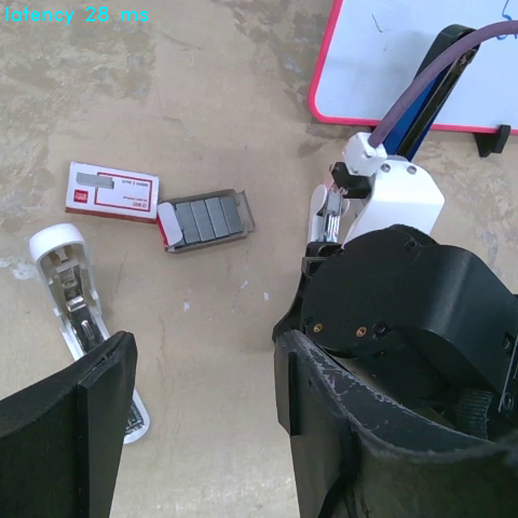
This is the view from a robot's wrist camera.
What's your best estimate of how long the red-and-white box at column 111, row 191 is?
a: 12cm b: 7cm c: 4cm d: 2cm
b: 7cm

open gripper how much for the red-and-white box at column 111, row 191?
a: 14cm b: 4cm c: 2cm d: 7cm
b: 4cm

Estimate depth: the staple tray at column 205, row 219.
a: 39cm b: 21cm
a: 39cm

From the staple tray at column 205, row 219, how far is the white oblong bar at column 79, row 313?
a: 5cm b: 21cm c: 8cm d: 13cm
d: 13cm

